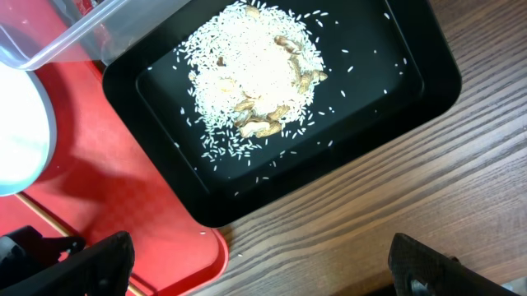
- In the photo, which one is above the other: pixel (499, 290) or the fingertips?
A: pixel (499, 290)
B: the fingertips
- B
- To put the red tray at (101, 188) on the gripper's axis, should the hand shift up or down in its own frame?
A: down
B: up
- A
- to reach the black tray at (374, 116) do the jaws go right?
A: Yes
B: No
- A
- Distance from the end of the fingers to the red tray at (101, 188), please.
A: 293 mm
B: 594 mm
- A
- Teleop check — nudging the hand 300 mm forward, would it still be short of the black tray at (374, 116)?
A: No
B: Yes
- A
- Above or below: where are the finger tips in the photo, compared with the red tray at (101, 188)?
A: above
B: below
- B
